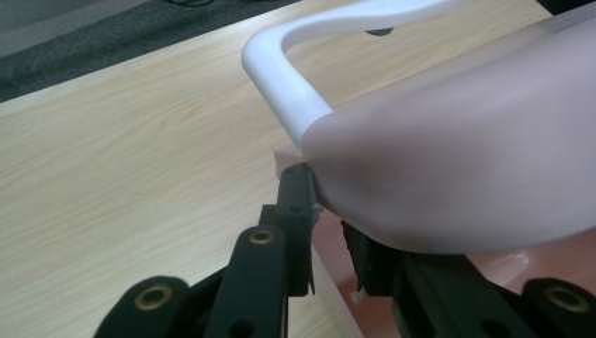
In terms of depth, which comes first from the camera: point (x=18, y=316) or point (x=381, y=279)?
Point (x=381, y=279)

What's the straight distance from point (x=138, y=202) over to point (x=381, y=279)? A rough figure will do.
Around 301mm

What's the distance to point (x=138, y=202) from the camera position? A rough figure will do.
Around 315mm

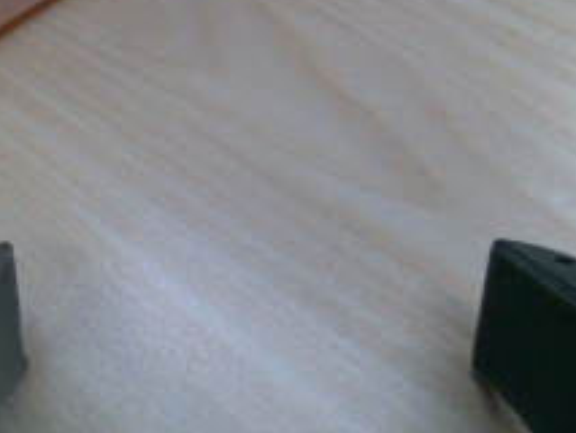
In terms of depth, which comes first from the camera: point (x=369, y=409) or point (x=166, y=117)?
Point (x=369, y=409)

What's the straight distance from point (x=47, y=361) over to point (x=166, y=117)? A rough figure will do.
Around 58mm

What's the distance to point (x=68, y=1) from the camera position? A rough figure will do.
Around 144mm

